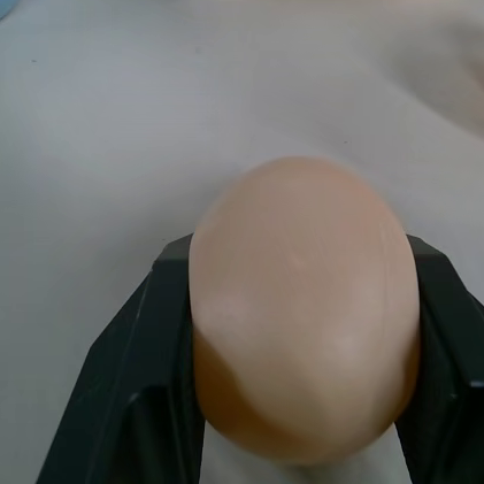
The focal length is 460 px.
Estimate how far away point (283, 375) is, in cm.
6.0
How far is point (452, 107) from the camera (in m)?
0.132
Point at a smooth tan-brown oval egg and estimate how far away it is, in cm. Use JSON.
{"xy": [306, 300], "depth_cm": 6.1}
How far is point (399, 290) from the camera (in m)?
0.066
